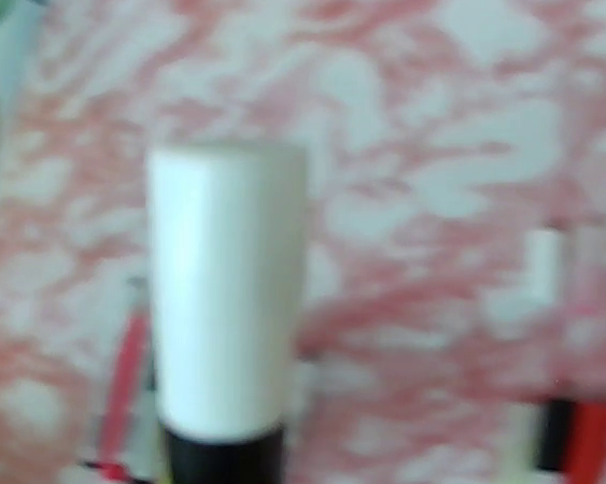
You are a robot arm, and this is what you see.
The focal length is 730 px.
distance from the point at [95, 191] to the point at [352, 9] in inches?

About 10.6 in.

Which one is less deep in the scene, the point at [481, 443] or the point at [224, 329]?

The point at [224, 329].

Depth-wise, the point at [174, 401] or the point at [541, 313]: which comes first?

The point at [174, 401].

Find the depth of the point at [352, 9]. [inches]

About 17.2 in.

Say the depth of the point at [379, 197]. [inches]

About 15.0 in.

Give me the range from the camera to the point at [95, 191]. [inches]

About 22.7 in.

